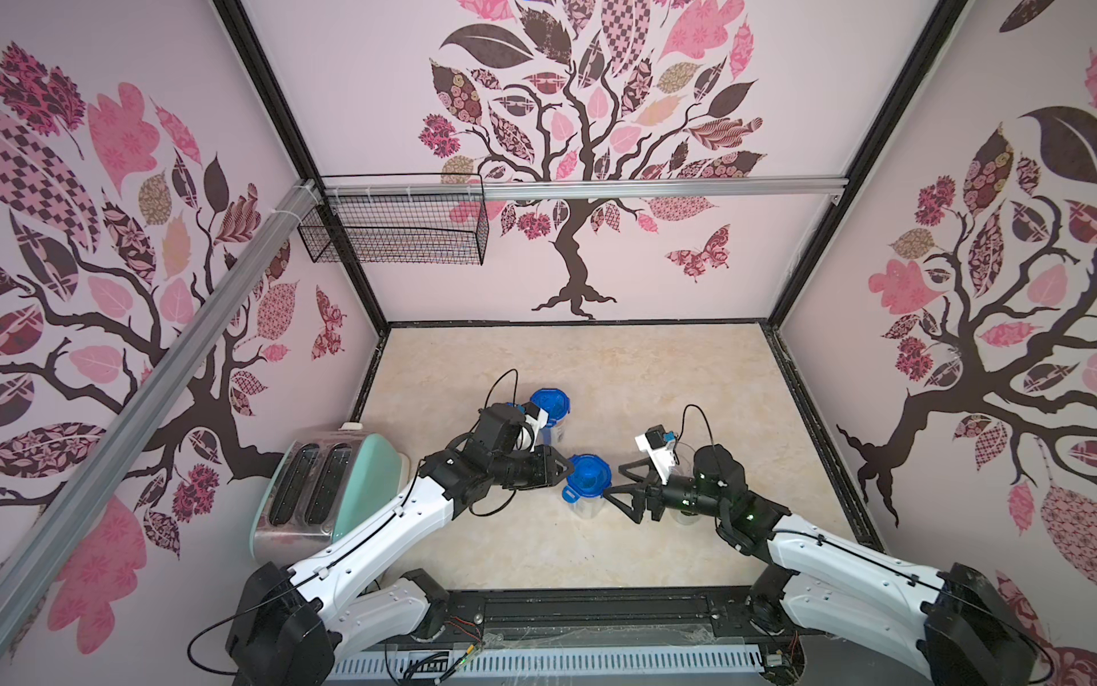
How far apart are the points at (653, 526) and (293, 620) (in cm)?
66.6
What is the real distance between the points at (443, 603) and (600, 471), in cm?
34.5
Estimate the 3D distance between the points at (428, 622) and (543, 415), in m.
0.37
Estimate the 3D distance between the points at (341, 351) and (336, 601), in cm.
77.7
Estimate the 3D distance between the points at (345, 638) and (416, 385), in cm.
68.8
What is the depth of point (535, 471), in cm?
68.1
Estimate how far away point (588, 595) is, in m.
0.79
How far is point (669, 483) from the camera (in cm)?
69.5
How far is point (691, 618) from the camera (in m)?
0.76
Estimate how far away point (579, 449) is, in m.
0.97
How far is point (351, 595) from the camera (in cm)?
44.9
